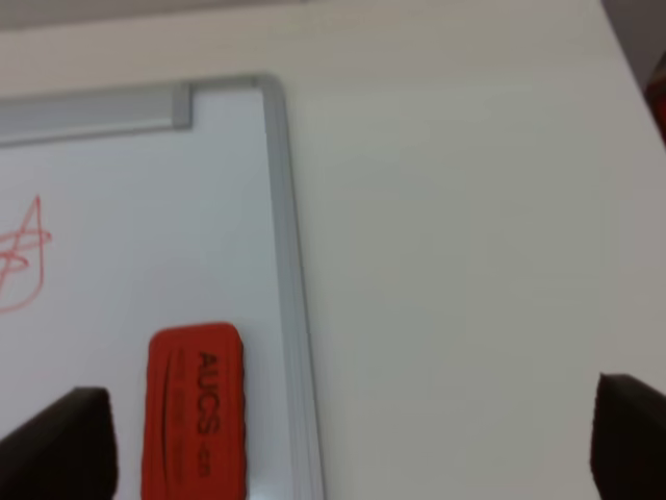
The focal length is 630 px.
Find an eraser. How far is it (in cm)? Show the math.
Pixel: (197, 408)
Edges: (145, 411), (244, 411)
Size in the image = 244 − 145 = 99 px
Real size ≈ 5.5 cm
Distance = focal length × real size ÷ size in the image = 630 × 5.5 ÷ 99 = 35.0 cm
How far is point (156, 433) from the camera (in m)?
0.35
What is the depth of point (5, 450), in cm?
9.1
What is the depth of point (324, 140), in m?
0.48
